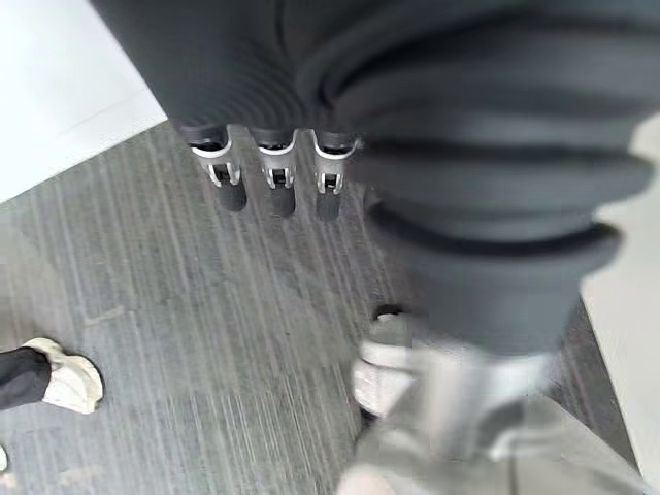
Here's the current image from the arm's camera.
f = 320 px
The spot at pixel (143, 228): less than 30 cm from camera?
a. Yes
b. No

b

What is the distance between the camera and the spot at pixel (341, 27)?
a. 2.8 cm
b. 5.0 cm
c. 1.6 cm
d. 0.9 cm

b

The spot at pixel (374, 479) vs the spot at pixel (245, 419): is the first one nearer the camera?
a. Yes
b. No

a

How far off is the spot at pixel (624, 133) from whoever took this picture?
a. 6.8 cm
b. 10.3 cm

a

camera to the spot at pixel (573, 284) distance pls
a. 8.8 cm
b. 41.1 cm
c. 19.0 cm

a

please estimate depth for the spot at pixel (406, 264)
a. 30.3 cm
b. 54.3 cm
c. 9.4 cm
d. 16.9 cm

c

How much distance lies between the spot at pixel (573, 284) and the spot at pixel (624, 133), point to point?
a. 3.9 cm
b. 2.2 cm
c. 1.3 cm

a

